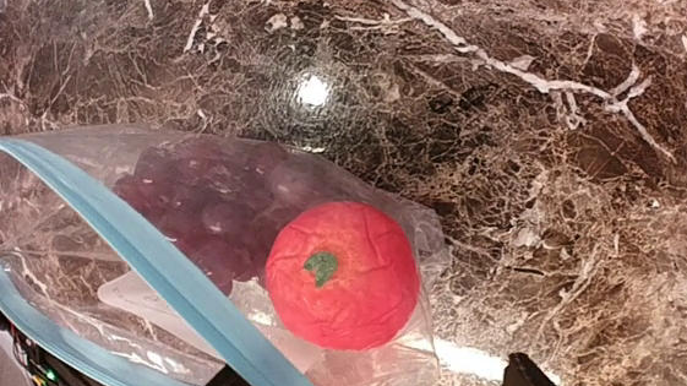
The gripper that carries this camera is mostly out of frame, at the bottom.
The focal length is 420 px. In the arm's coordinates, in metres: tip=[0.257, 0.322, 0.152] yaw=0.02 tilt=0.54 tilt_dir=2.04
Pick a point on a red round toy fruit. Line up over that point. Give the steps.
Red round toy fruit: at (358, 297)
Going straight down, the gripper lands at: (444, 264)
Gap right in the picture ≈ -0.022 m
Gap up in the picture ≈ 0.005 m (as if seen from straight overhead; perspective puts the point's pixel below the landing spot)
Picture right, in the arm's axes = (cos(yaw), sin(yaw)) = (cos(0.02), sin(0.02)) = (1.000, 0.020)
Picture up, in the arm's axes = (-sin(yaw), cos(yaw)) = (-0.020, 1.000)
Move = gap right × picture right + gap up × picture up = -0.022 × (1.000, 0.020) + 0.005 × (-0.020, 1.000) = (-0.022, 0.005) m
Target = tip + move = (0.257, 0.322) + (-0.022, 0.005) = (0.235, 0.327) m
Distance to move = √((-0.022)² + 0.005²) = 0.023 m
Lined up before moving (within 0.02 m)? 0.023 ≥ 0.02, so no
